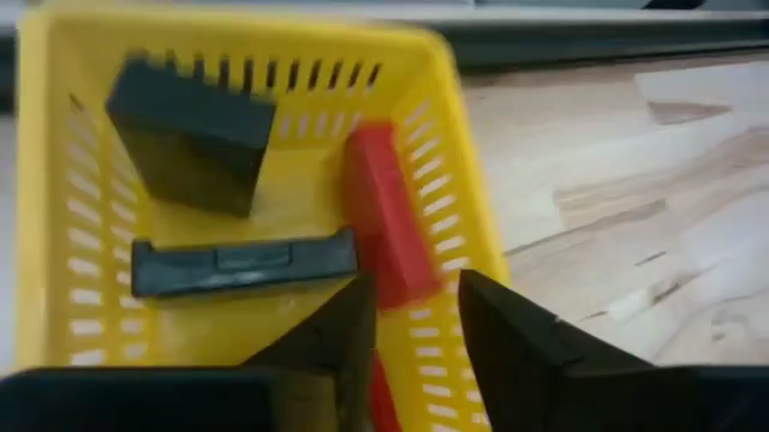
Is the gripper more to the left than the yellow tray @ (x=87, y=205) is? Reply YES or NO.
NO
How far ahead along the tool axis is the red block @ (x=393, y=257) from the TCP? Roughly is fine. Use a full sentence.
Counting only the direction the gripper points, the red block @ (x=393, y=257) is ahead of the jaw tips by 2 centimetres.
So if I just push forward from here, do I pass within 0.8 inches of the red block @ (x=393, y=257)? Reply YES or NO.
YES
